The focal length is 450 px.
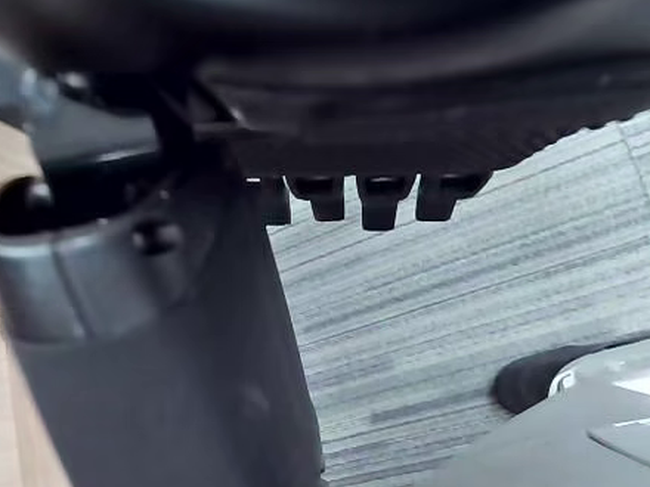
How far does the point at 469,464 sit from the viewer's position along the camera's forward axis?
4.15 inches

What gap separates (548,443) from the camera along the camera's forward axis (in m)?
0.114

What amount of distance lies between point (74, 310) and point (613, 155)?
64.3 cm

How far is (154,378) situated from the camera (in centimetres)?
5.1

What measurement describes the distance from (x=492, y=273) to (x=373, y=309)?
0.531 ft

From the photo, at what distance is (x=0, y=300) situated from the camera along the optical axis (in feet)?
0.155

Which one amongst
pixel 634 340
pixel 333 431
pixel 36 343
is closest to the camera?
pixel 36 343

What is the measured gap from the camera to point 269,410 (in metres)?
0.061

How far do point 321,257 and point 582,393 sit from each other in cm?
49.8

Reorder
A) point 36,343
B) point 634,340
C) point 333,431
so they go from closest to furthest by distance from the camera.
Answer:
point 36,343
point 634,340
point 333,431

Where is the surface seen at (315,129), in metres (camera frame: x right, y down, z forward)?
(-0.001, -0.015, 0.061)

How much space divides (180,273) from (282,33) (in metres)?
0.028

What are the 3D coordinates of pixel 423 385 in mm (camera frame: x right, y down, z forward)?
(130, 187, 572)

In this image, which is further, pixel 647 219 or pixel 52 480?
pixel 52 480

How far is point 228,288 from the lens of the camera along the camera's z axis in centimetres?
5.7

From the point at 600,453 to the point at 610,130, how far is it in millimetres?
568

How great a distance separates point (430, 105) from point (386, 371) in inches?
22.43

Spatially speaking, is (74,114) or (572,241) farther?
(572,241)

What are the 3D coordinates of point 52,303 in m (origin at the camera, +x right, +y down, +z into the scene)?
(-0.029, 0.006, 0.046)

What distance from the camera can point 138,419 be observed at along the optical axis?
0.052 metres

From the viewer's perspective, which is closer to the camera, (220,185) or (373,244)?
(220,185)

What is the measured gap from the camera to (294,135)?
62mm

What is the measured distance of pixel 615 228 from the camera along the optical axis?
1.769 feet
